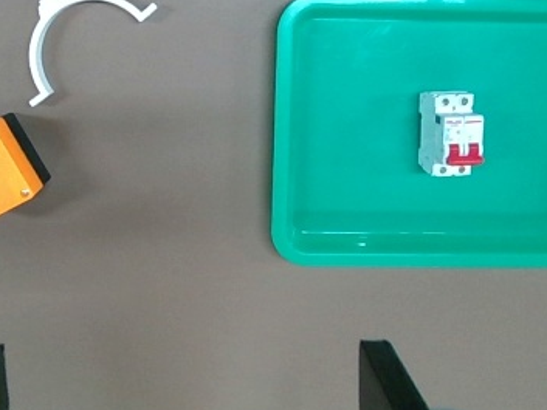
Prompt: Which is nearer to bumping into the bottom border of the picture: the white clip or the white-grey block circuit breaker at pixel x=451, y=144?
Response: the white-grey block circuit breaker

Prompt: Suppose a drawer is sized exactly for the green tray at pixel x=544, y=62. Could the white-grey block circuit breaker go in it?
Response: yes

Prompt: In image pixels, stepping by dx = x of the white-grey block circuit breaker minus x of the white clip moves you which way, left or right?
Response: right

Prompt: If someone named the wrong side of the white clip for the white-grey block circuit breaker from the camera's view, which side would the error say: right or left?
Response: left

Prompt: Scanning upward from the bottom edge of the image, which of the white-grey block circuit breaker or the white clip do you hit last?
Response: the white clip

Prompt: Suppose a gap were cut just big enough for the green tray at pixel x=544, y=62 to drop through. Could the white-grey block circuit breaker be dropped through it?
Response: yes

